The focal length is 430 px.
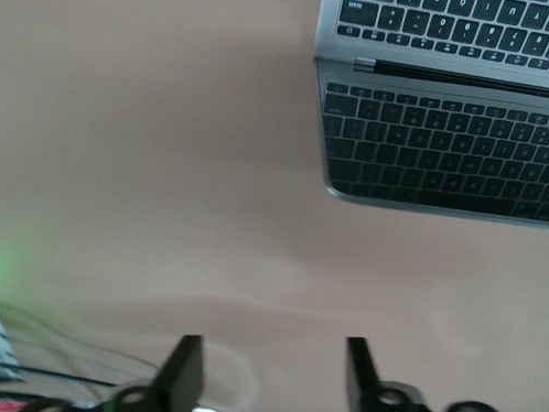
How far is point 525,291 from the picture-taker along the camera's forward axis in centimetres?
46.1

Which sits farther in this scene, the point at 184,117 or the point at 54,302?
the point at 54,302

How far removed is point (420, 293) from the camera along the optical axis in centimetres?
46.9

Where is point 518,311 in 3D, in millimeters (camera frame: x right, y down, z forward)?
(284, 123, 480)

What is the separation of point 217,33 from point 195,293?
283mm

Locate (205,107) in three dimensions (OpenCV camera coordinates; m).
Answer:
(-0.057, -0.082, 0.356)

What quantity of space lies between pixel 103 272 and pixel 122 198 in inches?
4.16

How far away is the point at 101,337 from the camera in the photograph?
535 millimetres

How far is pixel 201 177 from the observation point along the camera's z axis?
0.40 metres

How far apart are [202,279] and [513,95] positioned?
1.143 feet

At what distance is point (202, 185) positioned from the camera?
40.0 cm

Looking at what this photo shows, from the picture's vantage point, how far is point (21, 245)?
17.88 inches

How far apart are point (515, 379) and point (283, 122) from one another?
1.579 ft

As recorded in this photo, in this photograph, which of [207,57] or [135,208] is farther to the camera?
[135,208]

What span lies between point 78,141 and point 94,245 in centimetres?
12.0

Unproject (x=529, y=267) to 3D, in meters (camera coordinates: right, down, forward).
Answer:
(0.273, 0.066, 0.440)

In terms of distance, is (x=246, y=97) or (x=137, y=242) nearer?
(x=246, y=97)

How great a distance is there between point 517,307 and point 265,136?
1.169ft

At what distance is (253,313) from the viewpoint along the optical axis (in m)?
0.50

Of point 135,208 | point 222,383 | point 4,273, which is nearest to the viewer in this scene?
point 135,208

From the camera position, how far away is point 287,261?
450 mm

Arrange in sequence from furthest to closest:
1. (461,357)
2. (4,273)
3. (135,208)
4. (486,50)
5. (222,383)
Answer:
(222,383) → (461,357) → (4,273) → (135,208) → (486,50)

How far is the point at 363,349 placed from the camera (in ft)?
0.48
